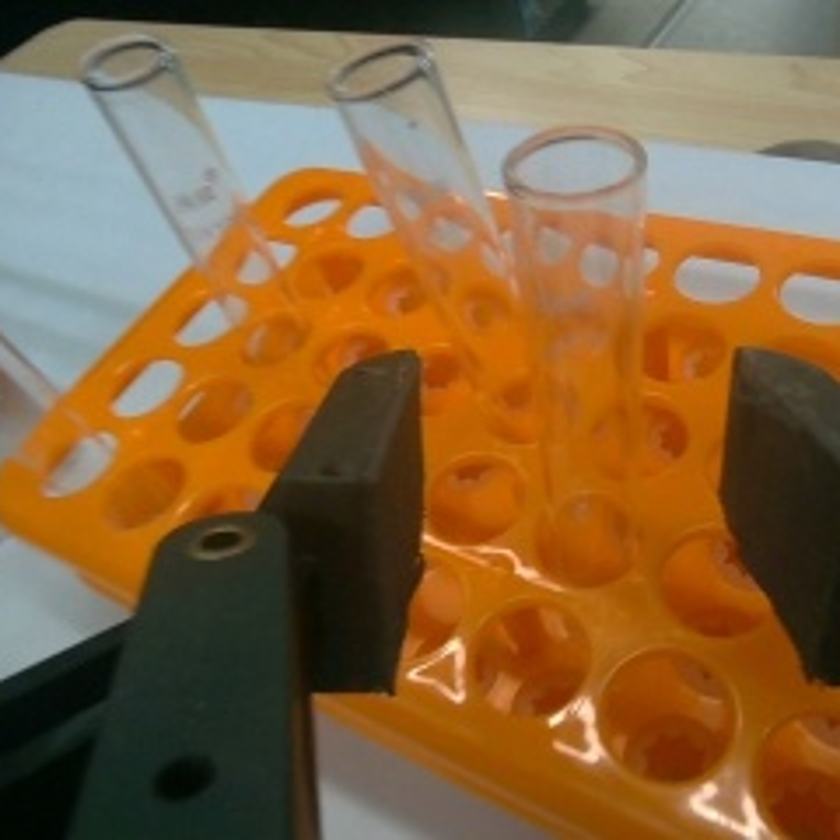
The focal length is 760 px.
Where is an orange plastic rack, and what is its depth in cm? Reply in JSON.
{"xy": [607, 698], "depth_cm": 11.2}
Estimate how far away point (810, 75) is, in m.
0.322
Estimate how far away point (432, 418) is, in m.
0.152
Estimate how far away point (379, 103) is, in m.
0.100
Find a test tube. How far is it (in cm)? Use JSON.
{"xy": [383, 89], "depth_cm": 9.9}
